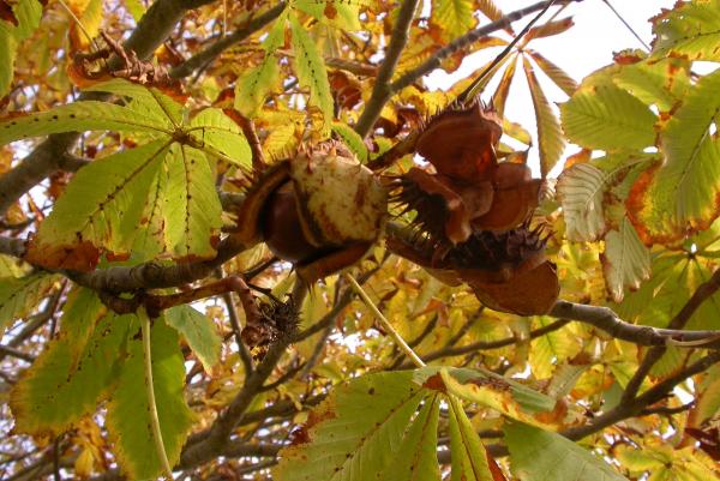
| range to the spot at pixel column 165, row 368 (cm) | 51.5 |
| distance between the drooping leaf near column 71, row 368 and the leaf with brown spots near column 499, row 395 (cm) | 22.2 |
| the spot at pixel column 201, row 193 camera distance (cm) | 47.5 |
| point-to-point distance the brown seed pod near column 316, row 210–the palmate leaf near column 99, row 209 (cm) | 11.9 |
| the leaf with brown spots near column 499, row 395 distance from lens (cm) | 42.3 |
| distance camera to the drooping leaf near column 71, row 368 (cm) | 51.9 |
